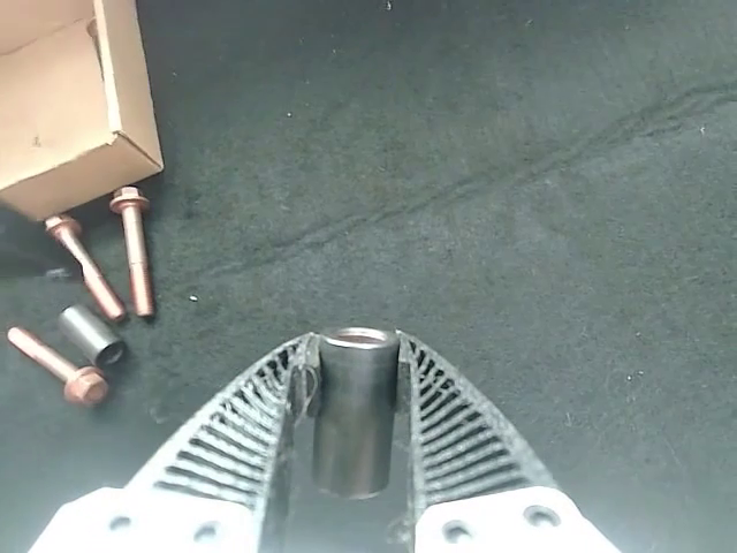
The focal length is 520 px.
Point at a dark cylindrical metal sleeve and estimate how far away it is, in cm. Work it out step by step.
Pixel: (359, 357)
Edge pixels: (320, 410), (393, 415)
Size in pixels = √((393 - 320)² + (415 - 410)²) = 73 px
Physical size ≈ 1.7 cm
Distance from the camera = focal length × physical size / size in pixels = 520 × 1.7 / 73 = 12.1 cm
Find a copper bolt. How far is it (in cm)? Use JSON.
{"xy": [85, 386], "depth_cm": 27.3}
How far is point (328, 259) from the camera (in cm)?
27.5
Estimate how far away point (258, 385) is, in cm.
10.8
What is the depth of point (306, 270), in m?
0.276
